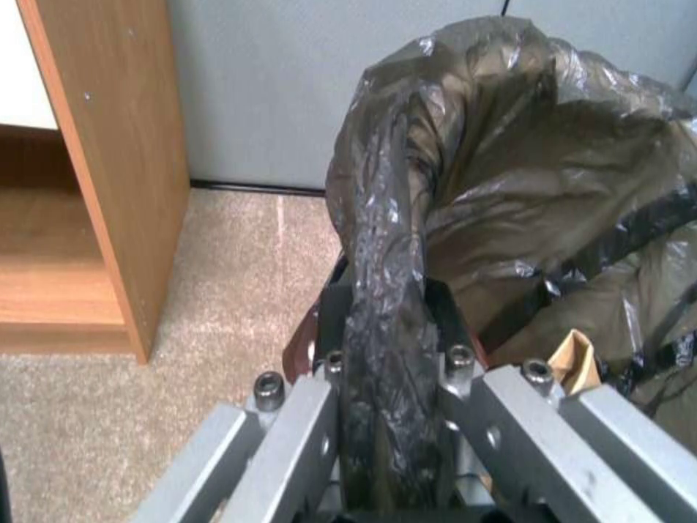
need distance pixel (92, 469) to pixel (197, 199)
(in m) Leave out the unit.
0.420
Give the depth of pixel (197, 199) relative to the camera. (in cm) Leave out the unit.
74.8
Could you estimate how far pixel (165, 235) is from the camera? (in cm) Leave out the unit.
59.7
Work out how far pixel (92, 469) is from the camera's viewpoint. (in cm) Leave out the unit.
44.6
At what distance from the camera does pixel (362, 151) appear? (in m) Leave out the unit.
0.129
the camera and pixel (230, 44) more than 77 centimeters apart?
no
